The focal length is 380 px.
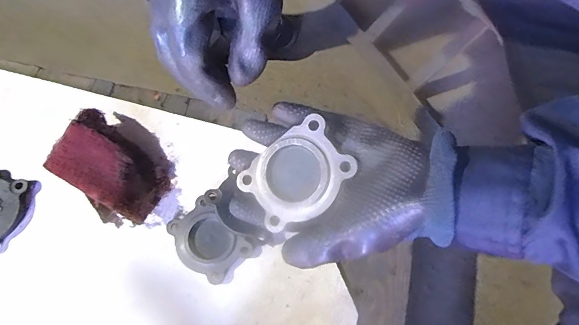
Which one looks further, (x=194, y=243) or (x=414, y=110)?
(x=414, y=110)

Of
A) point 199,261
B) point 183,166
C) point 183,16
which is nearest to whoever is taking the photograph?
point 183,16

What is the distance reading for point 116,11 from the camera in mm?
642

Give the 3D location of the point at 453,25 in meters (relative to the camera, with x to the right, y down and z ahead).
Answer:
(0.283, -0.236, 0.647)

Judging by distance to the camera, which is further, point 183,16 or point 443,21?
point 443,21

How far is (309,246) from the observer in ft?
0.866

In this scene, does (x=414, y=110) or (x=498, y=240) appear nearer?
(x=498, y=240)

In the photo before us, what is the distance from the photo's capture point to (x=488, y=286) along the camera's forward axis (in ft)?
1.735

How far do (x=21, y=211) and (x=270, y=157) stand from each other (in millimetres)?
312

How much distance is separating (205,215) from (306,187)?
163mm

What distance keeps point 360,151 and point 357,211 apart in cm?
4.7

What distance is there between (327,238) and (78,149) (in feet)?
0.961

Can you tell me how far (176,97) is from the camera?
1.549 ft

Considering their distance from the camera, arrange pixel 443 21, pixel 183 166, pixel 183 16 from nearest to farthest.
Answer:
pixel 183 16 < pixel 183 166 < pixel 443 21

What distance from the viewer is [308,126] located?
0.287 meters

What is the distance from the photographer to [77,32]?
0.633 m

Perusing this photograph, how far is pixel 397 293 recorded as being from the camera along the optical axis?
40.2cm

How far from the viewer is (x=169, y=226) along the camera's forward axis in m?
0.407

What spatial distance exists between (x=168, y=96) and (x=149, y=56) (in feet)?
0.622

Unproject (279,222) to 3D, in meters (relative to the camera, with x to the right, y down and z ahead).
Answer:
(-0.008, 0.046, 0.289)

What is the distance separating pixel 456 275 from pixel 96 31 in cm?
68.7

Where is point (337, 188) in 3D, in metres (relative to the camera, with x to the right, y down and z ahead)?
(0.035, 0.019, 0.277)

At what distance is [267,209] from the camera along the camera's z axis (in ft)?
0.961
